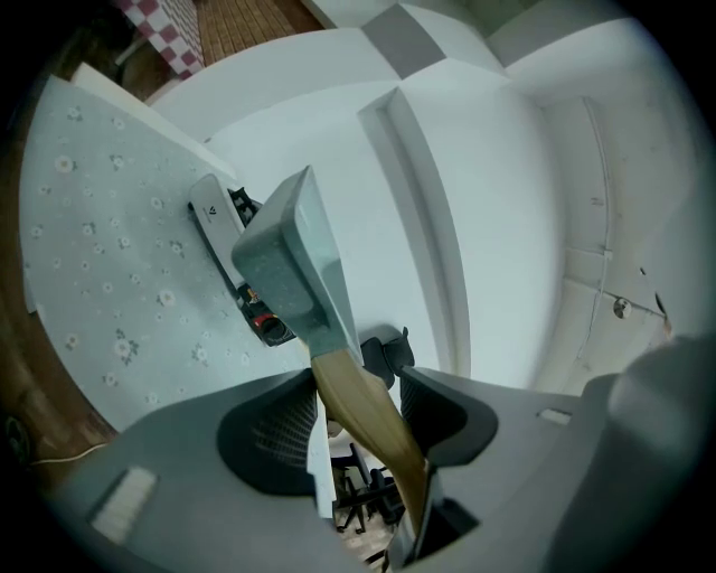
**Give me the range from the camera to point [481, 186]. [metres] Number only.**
0.610

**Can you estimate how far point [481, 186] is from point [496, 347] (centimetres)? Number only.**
103.3

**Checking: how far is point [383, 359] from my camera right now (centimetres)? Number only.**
77.5

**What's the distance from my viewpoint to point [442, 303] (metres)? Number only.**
0.917

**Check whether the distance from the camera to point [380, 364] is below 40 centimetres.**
no

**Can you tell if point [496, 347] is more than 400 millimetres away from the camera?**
yes

